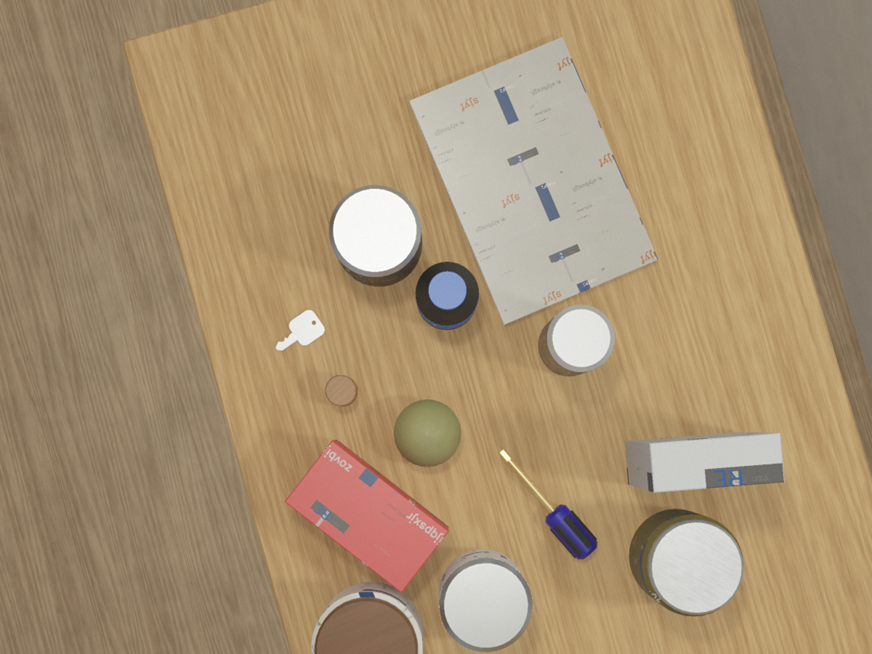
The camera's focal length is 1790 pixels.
Operator: How distant is the surface at column 69, row 471 from the jar at column 686, row 562?
a) 1.03 m
b) 1.47 m
Robot: a)
Operator: Work out how far the can at column 376, row 235 is from the surface at column 147, row 200.
a) 1.63 m
b) 0.86 m
Robot: b)
Operator: So is the jar at column 686, row 562 further from the camera than 2.3 m, would you say?
a) No
b) Yes
Robot: a)
Operator: Relative to the camera, is the can at column 376, row 235 nearer than the surface at column 69, row 471?
a) No
b) Yes
Robot: b)
Operator: Work out how far the bottle at column 447, row 295 is from the camera's viewpoint.
a) 2.26 m
b) 0.90 m
c) 1.42 m
d) 0.56 m
Robot: c)
Operator: Tell me if the ball at column 427, row 433 is beyond 0.6 m from the camera.
a) Yes
b) No
Robot: a)
Operator: Tell me how far into the scene the surface at column 243, row 512 sits, measured from the camera.
a) 1.08 m
b) 9.13 m
c) 2.20 m
d) 4.48 m
Robot: c)
